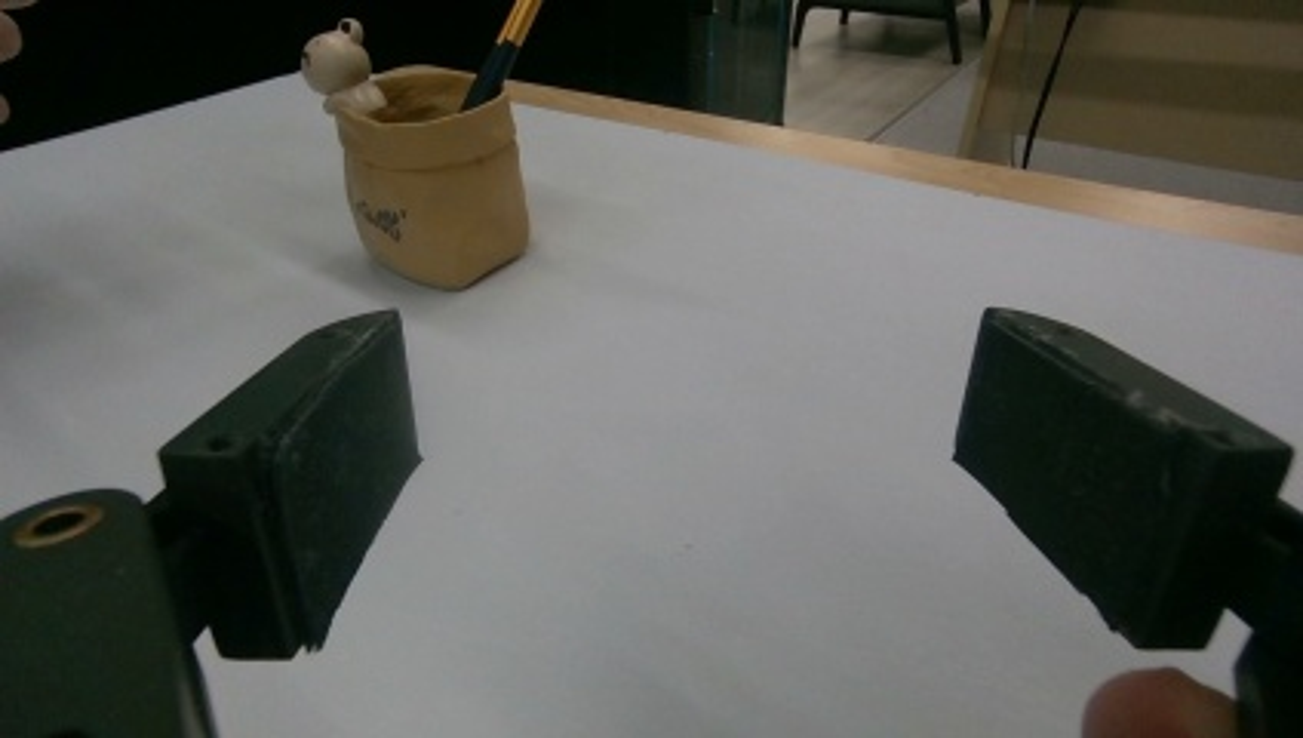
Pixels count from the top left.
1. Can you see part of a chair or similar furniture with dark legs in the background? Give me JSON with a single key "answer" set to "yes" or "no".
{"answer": "yes"}
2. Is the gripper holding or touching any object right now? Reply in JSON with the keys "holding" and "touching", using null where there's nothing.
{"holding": null, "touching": null}
3. the pot at (x=434, y=170) how wide
(in centimetres) Leave out the unit.
7.4
4. Length of the pot at (x=434, y=170) (longest side) (centimetres)? Leave out the unit.
10.5
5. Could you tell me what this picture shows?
Two dark gripper jaws are open over a white tabletop, with a tan sack-shaped holder decorated with a small pale figure and containing a stick-like item standing further back.
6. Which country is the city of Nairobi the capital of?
Nairobi is the capital of Kenya.
